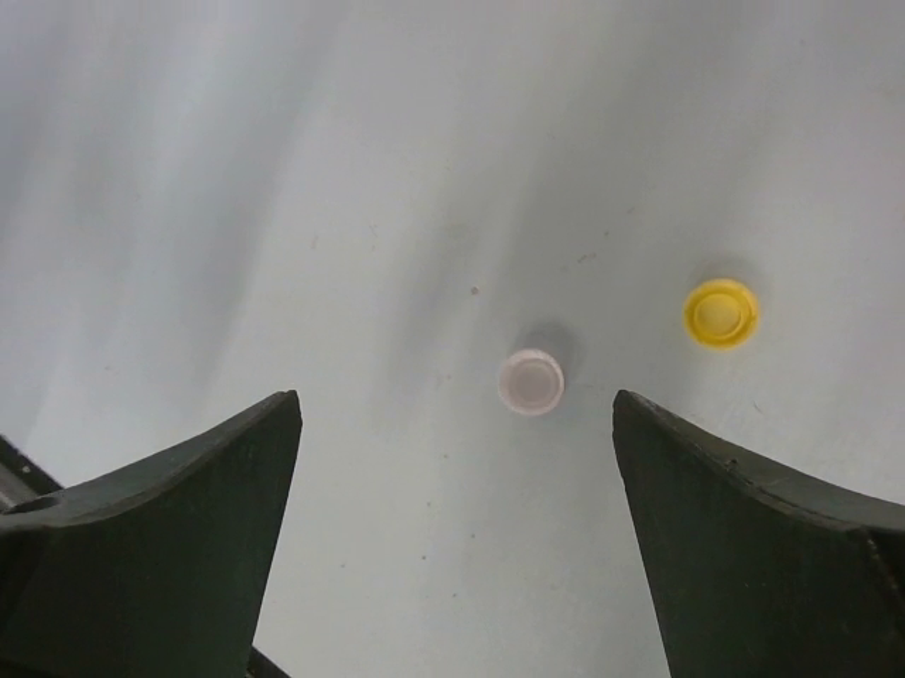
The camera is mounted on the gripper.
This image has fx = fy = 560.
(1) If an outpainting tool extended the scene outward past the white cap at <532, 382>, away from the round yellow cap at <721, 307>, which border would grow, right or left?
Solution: Left
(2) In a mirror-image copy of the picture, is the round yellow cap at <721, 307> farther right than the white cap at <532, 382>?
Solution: No
